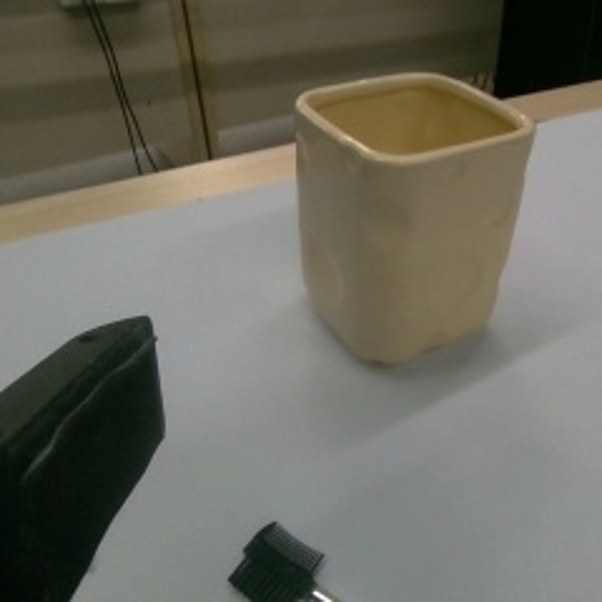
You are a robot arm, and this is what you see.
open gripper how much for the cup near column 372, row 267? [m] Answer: 0.096 m
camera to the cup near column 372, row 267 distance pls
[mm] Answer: 220 mm
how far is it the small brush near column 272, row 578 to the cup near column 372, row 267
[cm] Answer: 11.9 cm
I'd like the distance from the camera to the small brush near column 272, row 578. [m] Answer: 0.185 m
